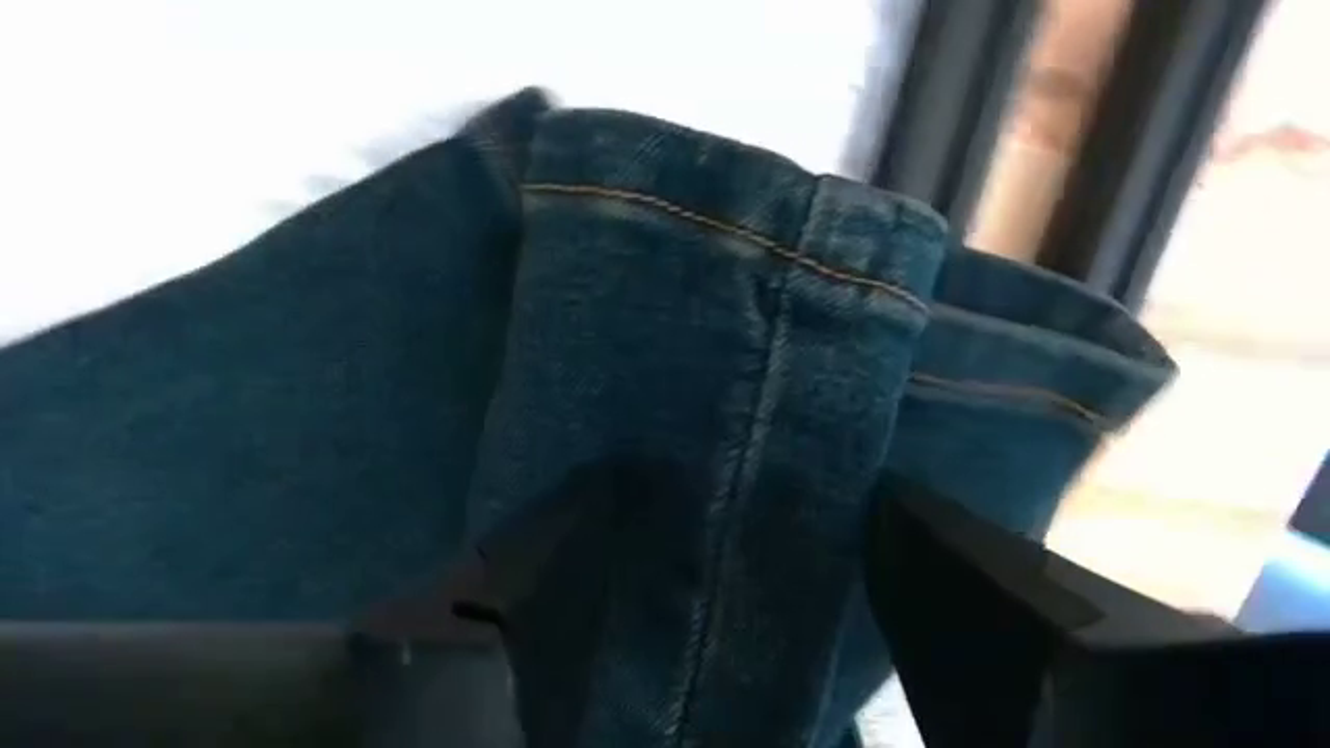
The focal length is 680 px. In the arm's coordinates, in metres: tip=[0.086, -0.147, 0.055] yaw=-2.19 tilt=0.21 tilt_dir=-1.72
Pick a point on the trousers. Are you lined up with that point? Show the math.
Trousers: pixel (597, 308)
Spot straight below the gripper: (731, 491)
Error right in the picture: about -0.019 m
Error up in the picture: about 0.028 m
Picture right, in the arm's axes = (cos(yaw), sin(yaw)) = (cos(-2.19), sin(-2.19)) = (-0.580, -0.814)
Picture up, in the arm's axes = (-sin(yaw), cos(yaw)) = (0.814, -0.580)
Move = error right * picture right + error up * picture up = -0.019 * (-0.580, -0.814) + 0.028 * (0.814, -0.580) = (0.034, -0.001) m
Target = tip + move = (0.086, -0.147) + (0.034, -0.001) = (0.120, -0.148) m
Distance to move = sqrt(0.034^2 + (-0.001)^2) = 0.034 m
Lined up (within 0.02 m)? 0.034 >= 0.02, so no
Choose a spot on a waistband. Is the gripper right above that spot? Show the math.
Waistband: pixel (861, 237)
Spot straight below the gripper: (731, 491)
Error right in the picture: about 0.020 m
Error up in the picture: about 0.040 m
Picture right, in the arm's axes = (cos(yaw), sin(yaw)) = (cos(-2.19), sin(-2.19)) = (-0.580, -0.814)
Picture up, in the arm's axes = (-sin(yaw), cos(yaw)) = (0.814, -0.580)
Move = error right * picture right + error up * picture up = 0.020 * (-0.580, -0.814) + 0.040 * (0.814, -0.580) = (0.021, -0.039) m
Target = tip + move = (0.086, -0.147) + (0.021, -0.039) = (0.107, -0.186) m
Distance to move = sqrt(0.021^2 + (-0.039)^2) = 0.044 m
Lined up (within 0.02 m)? 0.044 >= 0.02, so no
